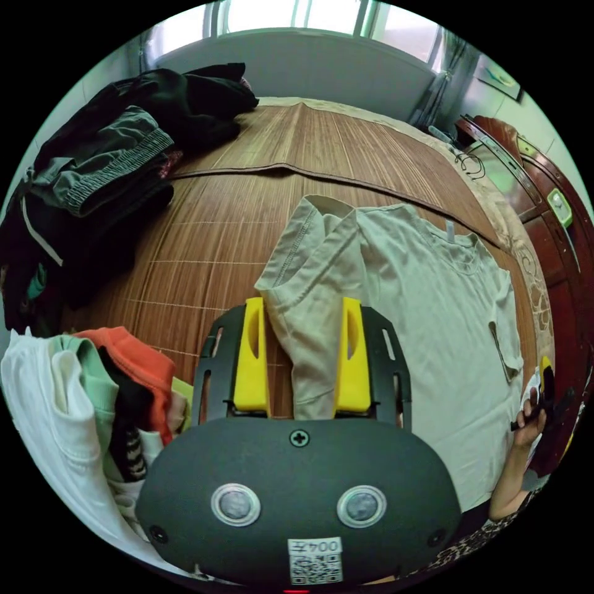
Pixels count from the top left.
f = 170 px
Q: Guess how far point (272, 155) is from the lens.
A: 302 mm from the camera.
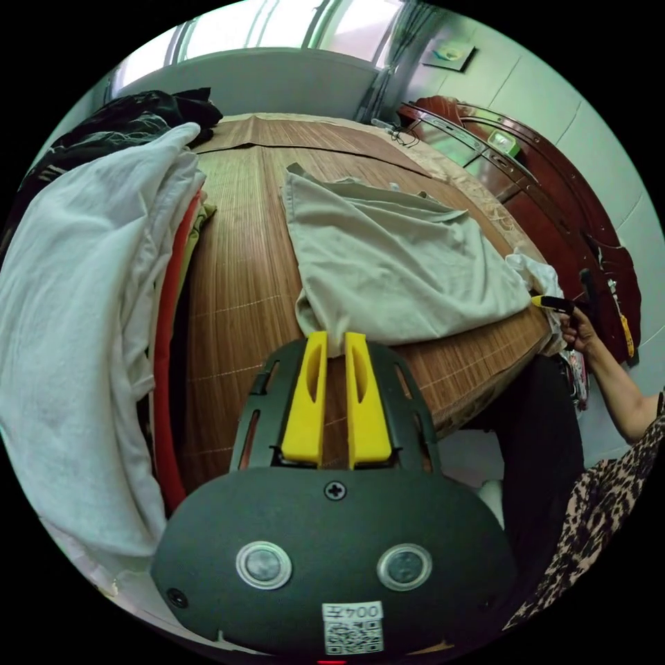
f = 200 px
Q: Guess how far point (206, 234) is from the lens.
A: 245 mm from the camera.
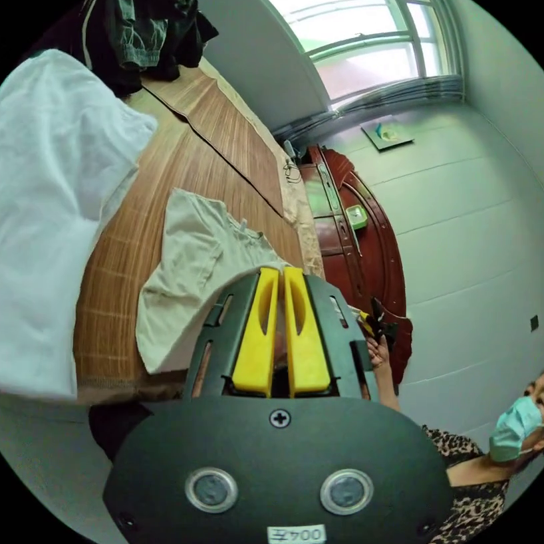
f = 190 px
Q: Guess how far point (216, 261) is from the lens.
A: 551 mm from the camera.
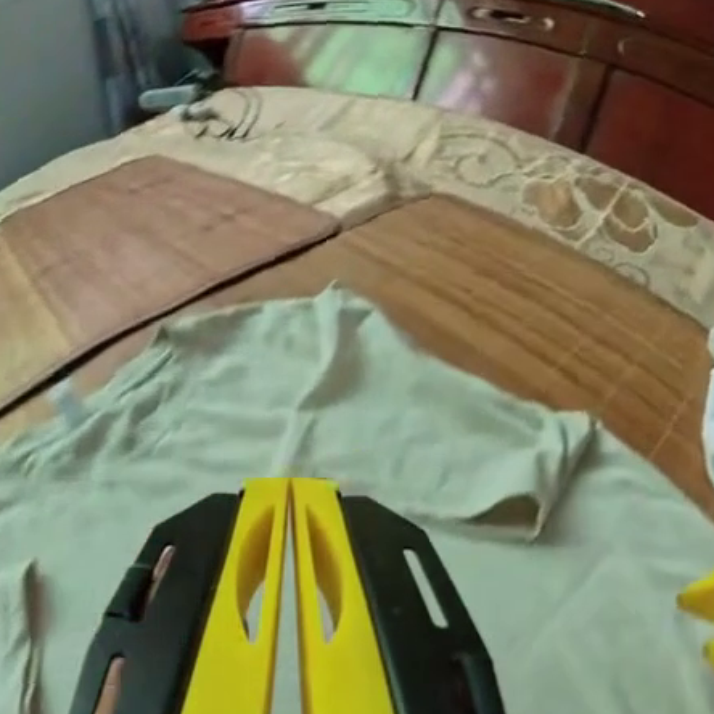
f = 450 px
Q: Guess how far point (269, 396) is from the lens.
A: 397 mm from the camera.
